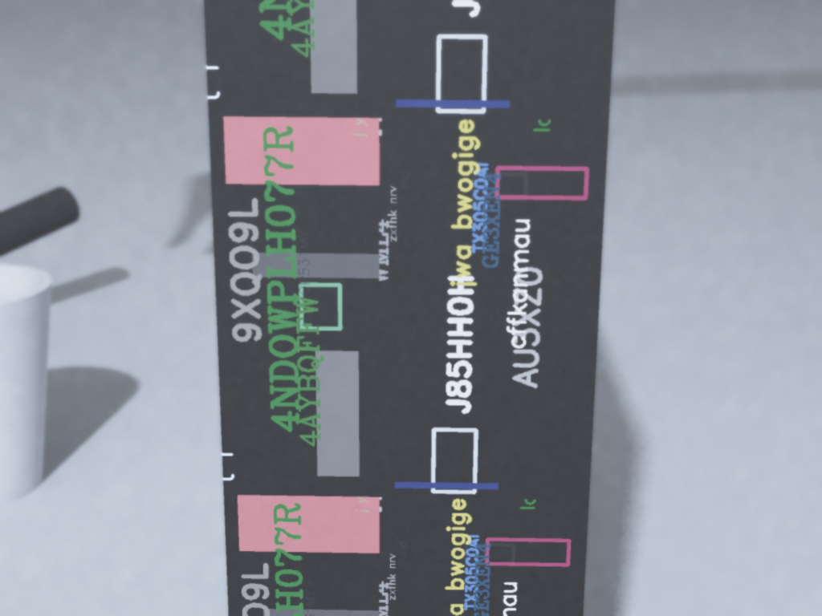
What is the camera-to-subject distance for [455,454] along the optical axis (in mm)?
187

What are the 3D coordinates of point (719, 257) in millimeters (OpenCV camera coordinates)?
(208, -34, 850)

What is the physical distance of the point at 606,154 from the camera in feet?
0.57

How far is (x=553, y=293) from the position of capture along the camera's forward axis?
0.588 ft

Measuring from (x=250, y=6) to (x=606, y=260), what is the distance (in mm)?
689

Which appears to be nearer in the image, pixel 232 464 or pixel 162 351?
pixel 232 464

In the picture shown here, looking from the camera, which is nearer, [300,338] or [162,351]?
[300,338]

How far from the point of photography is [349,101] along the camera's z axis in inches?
6.76

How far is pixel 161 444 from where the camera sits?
1.766ft

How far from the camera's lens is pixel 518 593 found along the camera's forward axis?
19.3 centimetres

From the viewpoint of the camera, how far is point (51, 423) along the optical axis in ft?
1.84

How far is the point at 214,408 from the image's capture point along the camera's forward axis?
1.899 feet

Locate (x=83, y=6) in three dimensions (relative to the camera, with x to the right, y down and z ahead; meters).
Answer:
(-0.871, -0.803, 3.346)

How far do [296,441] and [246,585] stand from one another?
0.083ft

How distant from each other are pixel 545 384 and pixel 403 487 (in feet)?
0.09

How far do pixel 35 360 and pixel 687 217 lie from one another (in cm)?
61.0

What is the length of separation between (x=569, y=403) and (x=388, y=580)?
0.04 m

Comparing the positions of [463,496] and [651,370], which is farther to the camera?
[651,370]

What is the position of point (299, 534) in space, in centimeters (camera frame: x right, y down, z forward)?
(-1.7, 3.4, 19.1)

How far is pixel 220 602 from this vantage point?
1.357 ft

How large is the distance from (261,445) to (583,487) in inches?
1.91
